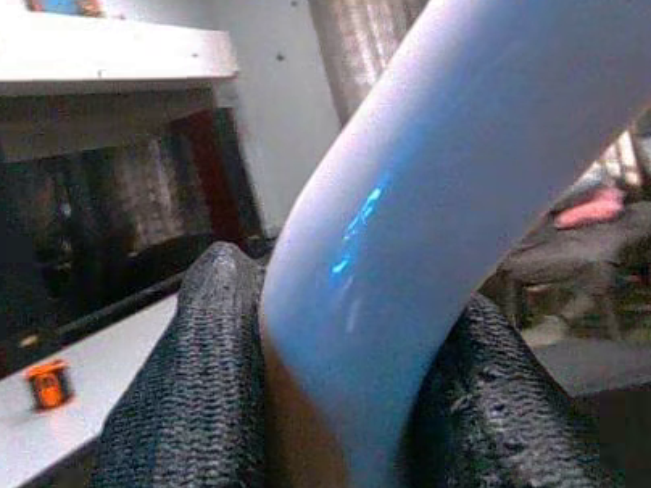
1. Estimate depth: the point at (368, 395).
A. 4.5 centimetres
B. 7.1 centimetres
B
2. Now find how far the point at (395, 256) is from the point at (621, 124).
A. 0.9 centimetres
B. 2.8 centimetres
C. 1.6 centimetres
B
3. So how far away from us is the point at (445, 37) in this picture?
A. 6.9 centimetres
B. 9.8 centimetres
A
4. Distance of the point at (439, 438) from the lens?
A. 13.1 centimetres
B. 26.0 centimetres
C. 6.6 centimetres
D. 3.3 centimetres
C
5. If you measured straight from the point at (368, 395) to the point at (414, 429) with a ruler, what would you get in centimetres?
0.6 centimetres.
